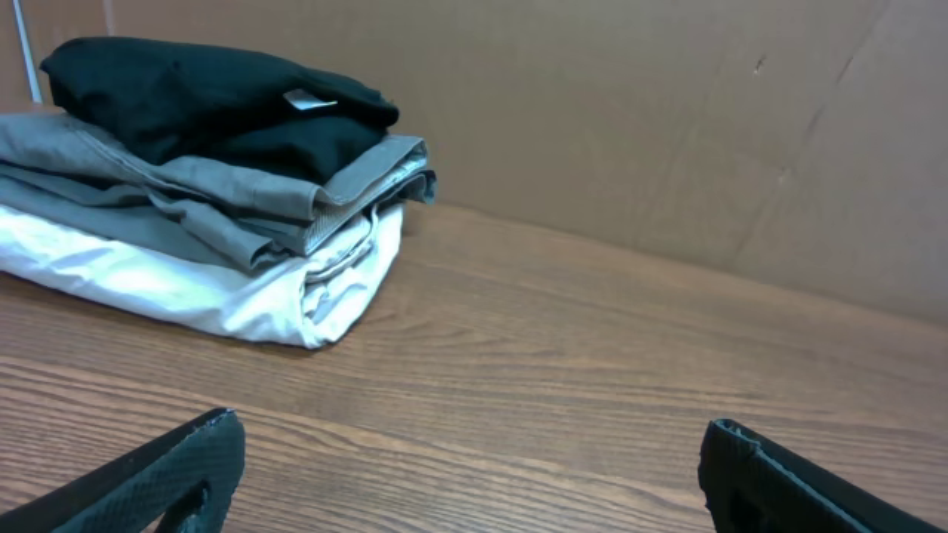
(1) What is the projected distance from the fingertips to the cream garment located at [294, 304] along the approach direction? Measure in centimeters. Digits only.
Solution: 20.8
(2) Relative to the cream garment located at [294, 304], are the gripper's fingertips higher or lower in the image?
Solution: lower
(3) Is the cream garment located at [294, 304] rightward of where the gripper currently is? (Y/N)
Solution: N
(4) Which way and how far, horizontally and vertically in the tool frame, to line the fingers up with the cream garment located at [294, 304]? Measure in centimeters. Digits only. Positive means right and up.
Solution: [-12.2, -9.2]
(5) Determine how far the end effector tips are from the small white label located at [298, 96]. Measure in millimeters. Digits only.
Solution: 340
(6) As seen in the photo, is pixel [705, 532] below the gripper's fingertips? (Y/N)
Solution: Y
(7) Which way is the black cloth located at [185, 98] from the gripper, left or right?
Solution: left
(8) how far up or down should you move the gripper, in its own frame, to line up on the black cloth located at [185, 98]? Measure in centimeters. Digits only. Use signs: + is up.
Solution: 3.5
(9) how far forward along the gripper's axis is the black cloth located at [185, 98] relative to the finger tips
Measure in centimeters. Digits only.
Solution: 25.0
